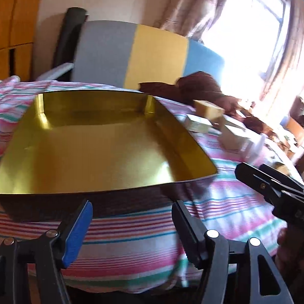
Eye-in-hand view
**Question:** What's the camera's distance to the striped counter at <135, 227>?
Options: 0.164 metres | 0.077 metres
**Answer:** 0.164 metres

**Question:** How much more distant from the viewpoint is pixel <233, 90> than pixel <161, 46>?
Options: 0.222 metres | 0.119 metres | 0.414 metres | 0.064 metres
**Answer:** 0.414 metres

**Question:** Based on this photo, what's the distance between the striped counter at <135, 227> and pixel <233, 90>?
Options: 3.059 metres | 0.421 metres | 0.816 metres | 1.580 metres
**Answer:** 1.580 metres

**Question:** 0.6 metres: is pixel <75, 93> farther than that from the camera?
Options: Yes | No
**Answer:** No

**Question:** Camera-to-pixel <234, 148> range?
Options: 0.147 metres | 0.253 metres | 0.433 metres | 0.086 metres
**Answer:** 0.433 metres

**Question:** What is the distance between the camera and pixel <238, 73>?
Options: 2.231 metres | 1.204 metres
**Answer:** 1.204 metres

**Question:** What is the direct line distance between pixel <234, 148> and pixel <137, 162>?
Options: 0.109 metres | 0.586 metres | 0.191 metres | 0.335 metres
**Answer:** 0.335 metres

